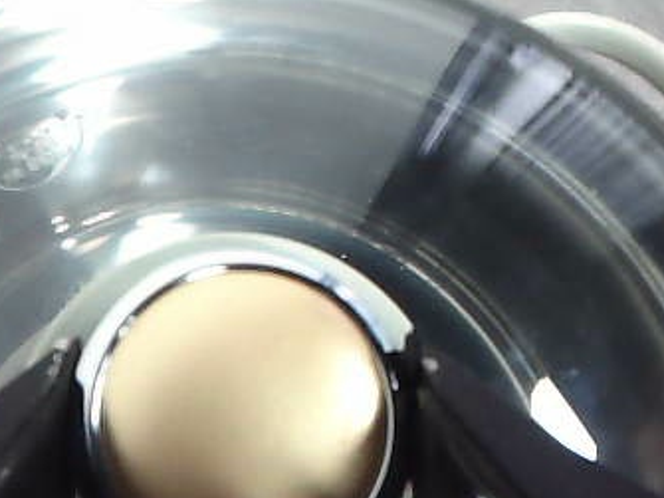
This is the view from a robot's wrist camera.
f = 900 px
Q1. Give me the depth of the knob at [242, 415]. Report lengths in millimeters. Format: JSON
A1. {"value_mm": 108}

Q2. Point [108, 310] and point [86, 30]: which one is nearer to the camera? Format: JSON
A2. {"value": "point [108, 310]"}

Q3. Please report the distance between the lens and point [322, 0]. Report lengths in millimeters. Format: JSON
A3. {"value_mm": 202}

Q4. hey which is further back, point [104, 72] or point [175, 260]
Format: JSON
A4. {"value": "point [104, 72]"}

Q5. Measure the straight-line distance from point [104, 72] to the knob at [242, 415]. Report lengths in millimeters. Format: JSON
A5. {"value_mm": 113}

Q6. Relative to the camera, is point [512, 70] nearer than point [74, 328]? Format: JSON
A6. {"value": false}

